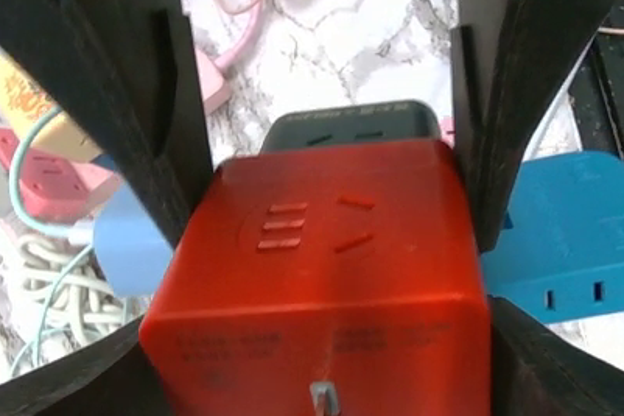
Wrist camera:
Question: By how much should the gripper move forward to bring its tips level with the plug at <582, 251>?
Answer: 1.7 cm ahead.

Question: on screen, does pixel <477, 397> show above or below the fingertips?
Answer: In the frame, pixel <477, 397> is below the fingertips.

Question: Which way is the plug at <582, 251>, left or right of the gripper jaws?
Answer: Right for the plug at <582, 251>.

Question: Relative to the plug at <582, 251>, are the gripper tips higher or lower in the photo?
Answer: The gripper tips are lower in the photo.

